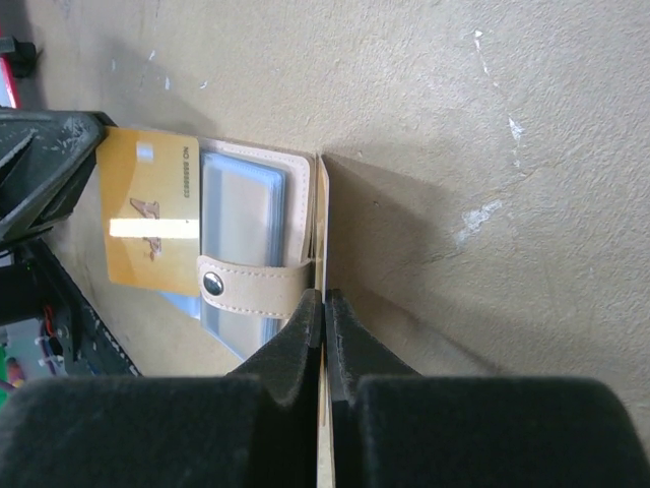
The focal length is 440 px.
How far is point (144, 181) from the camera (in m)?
0.22
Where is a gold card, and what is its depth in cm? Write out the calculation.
Location: (147, 160)
Edges: (147, 131), (147, 288)
Size in pixels = 288 − 131 = 157 px
Actual size ≈ 8.2 cm
Depth = focal length × actual size ÷ size in pixels = 440 × 8.2 ÷ 157 = 23.0 cm
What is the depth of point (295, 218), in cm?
17.6
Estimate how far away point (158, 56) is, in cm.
23.7
